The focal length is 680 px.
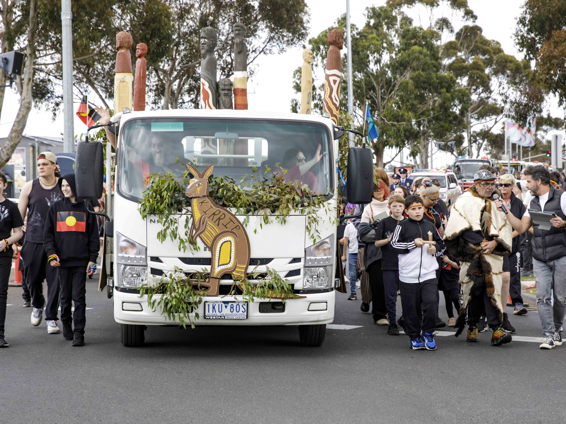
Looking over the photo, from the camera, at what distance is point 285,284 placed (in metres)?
6.37

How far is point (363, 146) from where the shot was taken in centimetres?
712

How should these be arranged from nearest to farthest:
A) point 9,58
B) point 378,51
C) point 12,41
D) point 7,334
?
point 7,334 < point 9,58 < point 12,41 < point 378,51

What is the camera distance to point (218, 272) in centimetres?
634

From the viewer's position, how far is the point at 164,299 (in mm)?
6236

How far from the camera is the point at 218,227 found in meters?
6.32

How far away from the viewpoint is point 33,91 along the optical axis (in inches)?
1232

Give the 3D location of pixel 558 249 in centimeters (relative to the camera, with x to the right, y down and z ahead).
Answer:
(283, 38, 701)

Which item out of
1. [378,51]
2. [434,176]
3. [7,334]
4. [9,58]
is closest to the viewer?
[7,334]

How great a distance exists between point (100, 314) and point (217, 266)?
3425mm

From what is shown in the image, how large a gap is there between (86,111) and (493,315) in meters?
13.3

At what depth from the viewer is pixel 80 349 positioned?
689 centimetres

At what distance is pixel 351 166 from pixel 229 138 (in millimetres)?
1268

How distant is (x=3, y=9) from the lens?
25.0 meters

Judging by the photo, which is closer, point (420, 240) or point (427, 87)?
point (420, 240)

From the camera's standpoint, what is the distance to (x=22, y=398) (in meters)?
5.10

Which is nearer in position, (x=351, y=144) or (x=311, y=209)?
(x=311, y=209)

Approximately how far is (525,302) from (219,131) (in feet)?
20.0

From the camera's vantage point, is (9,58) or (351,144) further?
(9,58)

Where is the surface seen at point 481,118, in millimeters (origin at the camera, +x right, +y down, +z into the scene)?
(17002, -8037, 58437)

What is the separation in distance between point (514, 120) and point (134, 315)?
95.5ft

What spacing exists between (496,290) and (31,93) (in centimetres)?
2400

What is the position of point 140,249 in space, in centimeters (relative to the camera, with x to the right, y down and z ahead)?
(-133, 35, 634)
